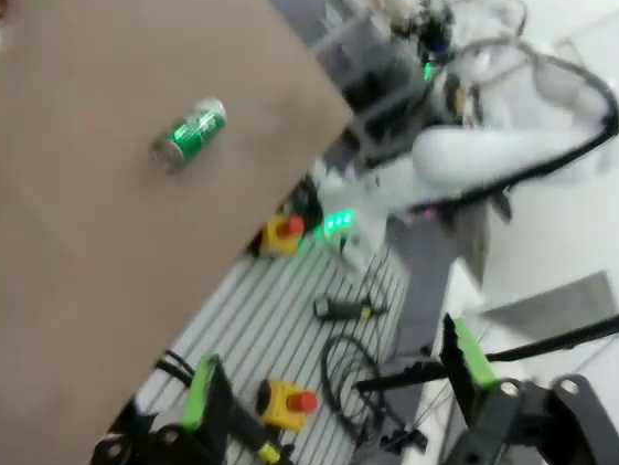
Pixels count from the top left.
The 3D distance between the spot at (345,458) and the spot at (306,11) comes to 316.8 centimetres.
From the viewpoint of this photo, the spot at (306,11) is 294.7 centimetres away.
The camera is separated from the spot at (345,458) by 76.0 centimetres.
Of the spot at (419,263) and the spot at (319,94), the one with the larger depth is the spot at (419,263).
The picture puts the spot at (278,345) at a depth of 74.1 centimetres.
